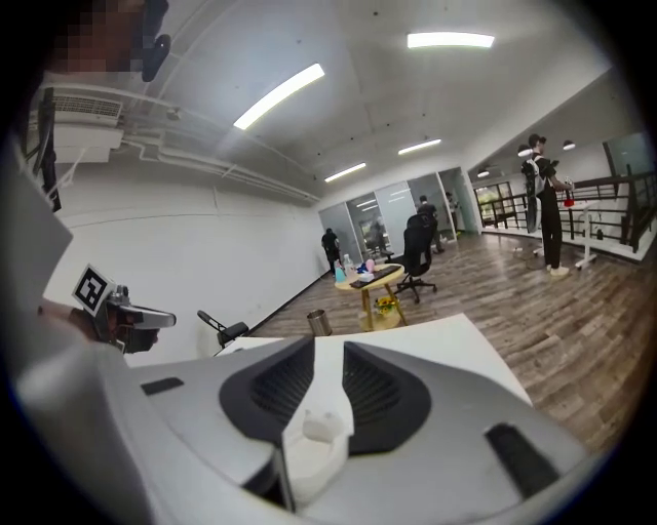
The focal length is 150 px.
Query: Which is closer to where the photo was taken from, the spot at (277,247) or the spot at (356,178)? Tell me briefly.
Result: The spot at (277,247) sits closer.
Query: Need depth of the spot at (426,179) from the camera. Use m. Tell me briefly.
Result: Its depth is about 4.15 meters.
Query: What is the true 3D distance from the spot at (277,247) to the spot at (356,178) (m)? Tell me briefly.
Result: 3.60 meters
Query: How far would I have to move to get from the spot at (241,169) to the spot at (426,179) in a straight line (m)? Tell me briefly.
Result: ~5.13 meters
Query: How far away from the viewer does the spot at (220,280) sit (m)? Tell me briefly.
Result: The depth is 2.17 meters.
